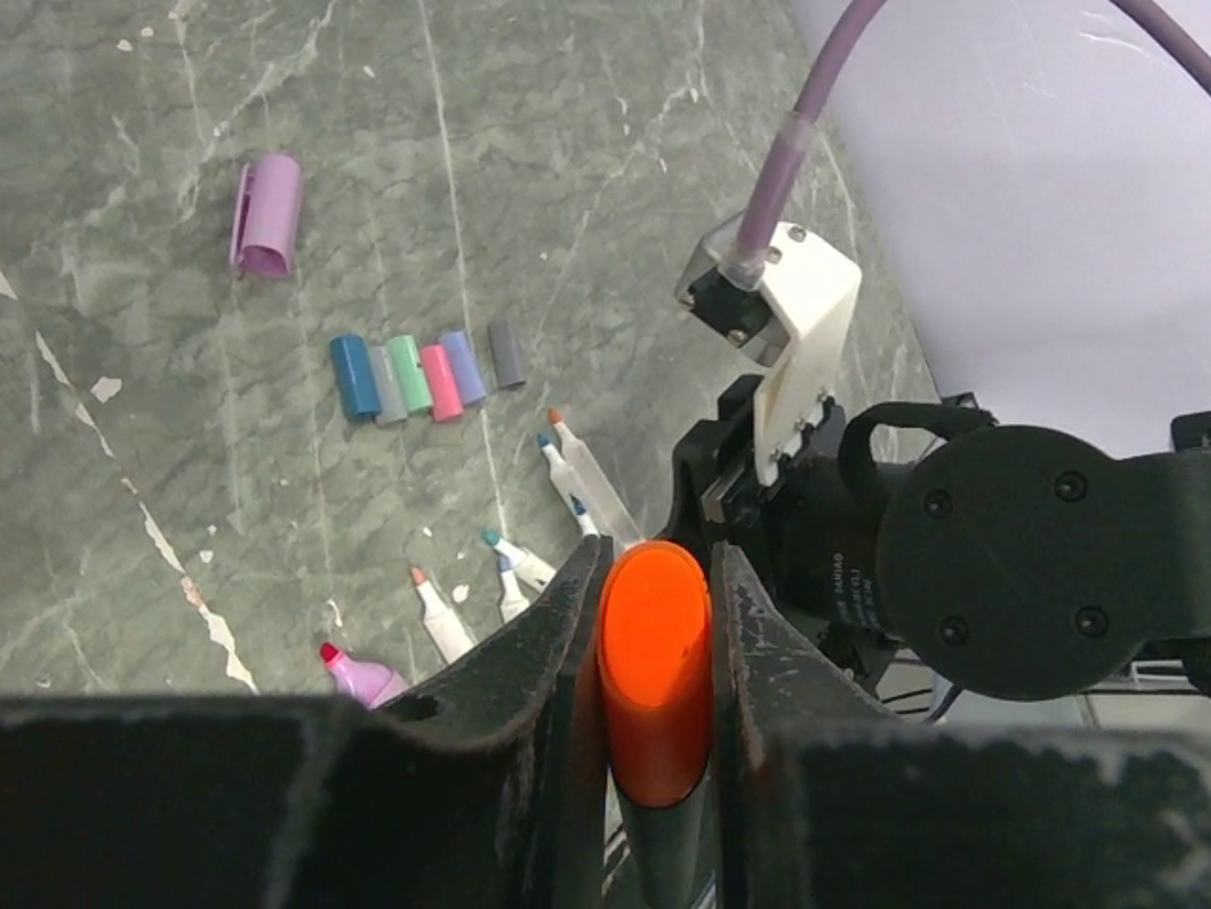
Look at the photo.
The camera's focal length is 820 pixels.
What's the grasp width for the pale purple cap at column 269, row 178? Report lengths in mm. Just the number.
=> 21
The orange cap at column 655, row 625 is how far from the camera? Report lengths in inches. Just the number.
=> 4.1
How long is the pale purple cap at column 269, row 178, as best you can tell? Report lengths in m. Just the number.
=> 0.043
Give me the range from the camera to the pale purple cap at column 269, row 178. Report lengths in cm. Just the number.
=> 28.6
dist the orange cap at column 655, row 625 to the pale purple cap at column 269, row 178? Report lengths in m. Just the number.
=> 0.264
